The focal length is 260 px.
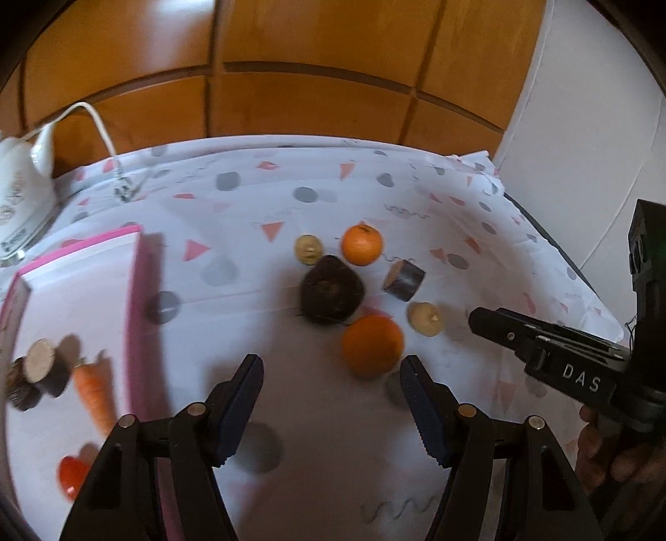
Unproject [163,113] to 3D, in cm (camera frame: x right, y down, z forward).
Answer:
(-26.6, -28.1, 26.8)

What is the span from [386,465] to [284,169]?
33.4 centimetres

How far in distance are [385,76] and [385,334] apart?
18.91 inches

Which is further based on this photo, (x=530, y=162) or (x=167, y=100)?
(x=530, y=162)

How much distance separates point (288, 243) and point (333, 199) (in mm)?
111

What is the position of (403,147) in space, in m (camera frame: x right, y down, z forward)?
(0.163, -0.317, 0.490)

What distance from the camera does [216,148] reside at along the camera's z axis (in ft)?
1.120

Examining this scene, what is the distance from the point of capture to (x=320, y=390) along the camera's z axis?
0.152m

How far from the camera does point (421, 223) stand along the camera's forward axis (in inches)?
12.82

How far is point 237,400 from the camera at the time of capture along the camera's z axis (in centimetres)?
8.0

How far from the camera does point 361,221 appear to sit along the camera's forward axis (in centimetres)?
29.7

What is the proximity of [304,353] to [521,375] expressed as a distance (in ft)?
0.660

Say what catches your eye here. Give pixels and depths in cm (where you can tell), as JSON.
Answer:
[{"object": "pink-edged box", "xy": [140, 307], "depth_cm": 14.7}, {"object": "dark beet-like root", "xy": [331, 290], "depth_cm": 18.0}, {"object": "cut dark root chunk", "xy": [403, 280], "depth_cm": 20.2}, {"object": "white electric kettle", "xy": [20, 196]}, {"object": "carrot", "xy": [94, 395]}]

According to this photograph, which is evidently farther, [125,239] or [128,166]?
[128,166]

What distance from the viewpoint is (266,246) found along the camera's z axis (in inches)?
9.17

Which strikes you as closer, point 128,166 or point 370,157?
point 128,166

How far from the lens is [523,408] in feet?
0.518

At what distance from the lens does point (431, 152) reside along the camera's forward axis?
52.7 centimetres
